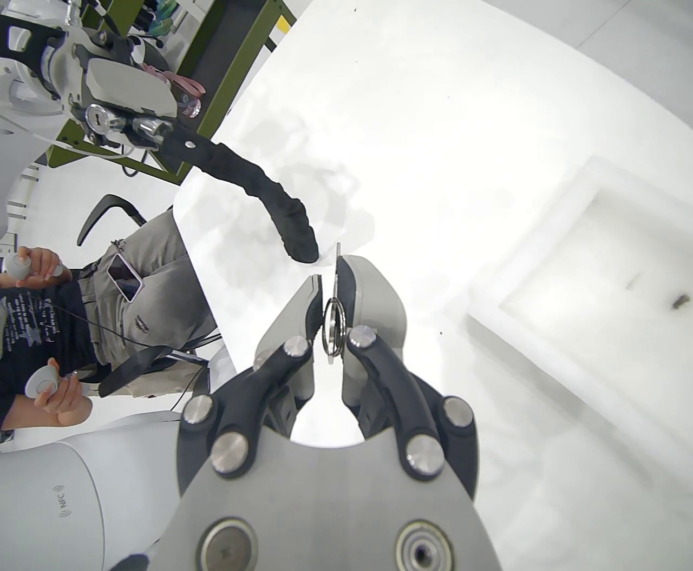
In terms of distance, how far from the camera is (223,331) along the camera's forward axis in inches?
17.87

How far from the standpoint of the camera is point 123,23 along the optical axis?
535 millimetres

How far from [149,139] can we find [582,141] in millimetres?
378

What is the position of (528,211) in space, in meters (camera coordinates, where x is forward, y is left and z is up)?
(0.246, -0.190, 0.065)

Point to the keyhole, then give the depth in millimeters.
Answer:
(97, 117), 162 millimeters

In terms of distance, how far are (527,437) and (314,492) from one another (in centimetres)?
27.9

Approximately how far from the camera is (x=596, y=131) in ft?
0.722

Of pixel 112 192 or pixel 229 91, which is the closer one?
pixel 229 91

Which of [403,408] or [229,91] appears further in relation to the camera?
[229,91]

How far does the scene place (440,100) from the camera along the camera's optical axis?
298 mm

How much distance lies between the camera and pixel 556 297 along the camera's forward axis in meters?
0.222

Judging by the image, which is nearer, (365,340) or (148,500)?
(365,340)

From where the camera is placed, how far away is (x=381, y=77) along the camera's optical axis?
33.9 cm

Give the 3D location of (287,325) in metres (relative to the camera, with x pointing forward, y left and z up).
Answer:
(0.098, 0.019, -0.019)

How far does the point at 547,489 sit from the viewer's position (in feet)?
0.713

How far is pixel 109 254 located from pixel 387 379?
0.988 meters

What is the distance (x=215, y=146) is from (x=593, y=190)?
0.300 m

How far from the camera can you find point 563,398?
220 millimetres
